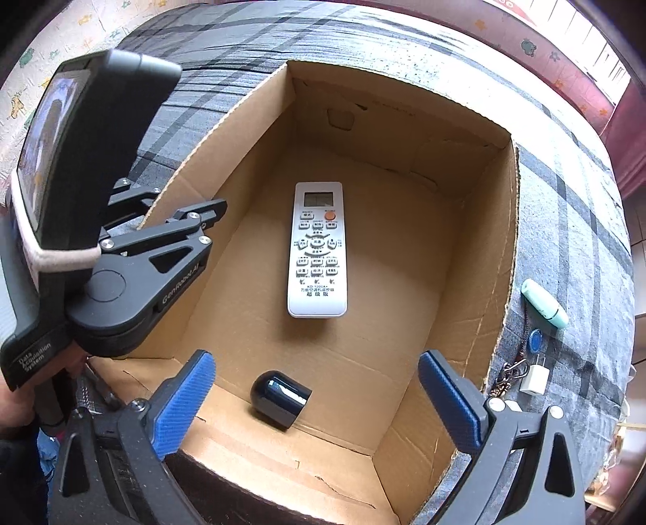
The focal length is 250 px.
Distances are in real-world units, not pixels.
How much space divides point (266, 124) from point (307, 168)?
8.0cm

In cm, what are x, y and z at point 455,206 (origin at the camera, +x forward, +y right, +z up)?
(23.7, 15.1, 8.3)

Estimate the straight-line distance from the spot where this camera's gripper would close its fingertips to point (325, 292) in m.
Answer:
0.071

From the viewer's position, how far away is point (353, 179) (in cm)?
24.8

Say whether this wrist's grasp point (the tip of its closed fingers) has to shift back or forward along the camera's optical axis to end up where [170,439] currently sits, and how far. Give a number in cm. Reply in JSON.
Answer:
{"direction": "back", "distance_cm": 6.9}

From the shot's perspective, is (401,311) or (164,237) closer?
(164,237)

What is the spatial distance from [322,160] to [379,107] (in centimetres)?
9.3

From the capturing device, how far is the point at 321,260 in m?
0.203

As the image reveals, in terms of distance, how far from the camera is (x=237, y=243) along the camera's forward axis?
9.19 inches

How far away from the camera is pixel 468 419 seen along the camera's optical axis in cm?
6.2

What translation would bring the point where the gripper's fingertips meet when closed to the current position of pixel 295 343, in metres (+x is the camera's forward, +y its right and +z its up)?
(0.080, -0.021, -0.018)

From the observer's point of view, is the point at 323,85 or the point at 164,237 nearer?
the point at 164,237

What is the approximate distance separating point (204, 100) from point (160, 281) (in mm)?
389

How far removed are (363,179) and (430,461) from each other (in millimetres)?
254

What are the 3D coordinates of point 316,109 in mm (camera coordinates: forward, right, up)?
(212, -2, 175)

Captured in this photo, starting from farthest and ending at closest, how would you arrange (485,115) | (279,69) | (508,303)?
(279,69) → (485,115) → (508,303)

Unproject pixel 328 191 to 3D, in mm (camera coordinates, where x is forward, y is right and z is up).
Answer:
(230, 10, 86)

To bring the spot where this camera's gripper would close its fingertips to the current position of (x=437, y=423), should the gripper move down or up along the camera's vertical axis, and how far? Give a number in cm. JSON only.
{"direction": "down", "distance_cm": 4.8}

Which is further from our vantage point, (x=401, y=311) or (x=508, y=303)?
(x=401, y=311)

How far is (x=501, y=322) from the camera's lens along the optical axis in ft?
0.329

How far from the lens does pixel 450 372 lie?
8.5 centimetres

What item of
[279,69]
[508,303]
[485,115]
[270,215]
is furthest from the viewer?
[270,215]

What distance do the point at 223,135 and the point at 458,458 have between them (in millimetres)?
352

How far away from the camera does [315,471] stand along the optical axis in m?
0.123

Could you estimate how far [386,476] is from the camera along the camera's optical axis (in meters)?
0.132

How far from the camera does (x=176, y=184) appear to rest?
0.133 m

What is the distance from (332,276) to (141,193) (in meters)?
0.157
